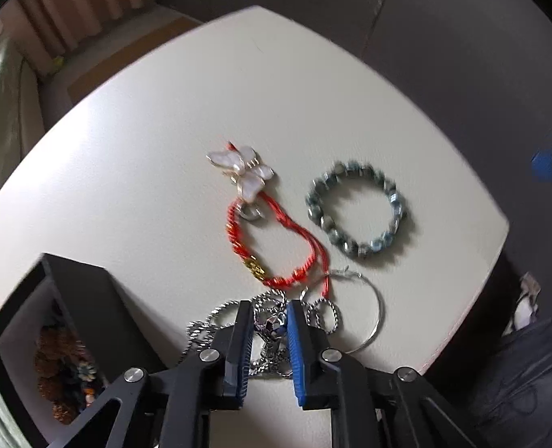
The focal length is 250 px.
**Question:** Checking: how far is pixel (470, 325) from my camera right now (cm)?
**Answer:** 12.9 centimetres

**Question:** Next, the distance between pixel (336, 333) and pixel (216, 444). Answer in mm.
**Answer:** 103 millimetres

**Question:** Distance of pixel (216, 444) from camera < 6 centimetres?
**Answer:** no

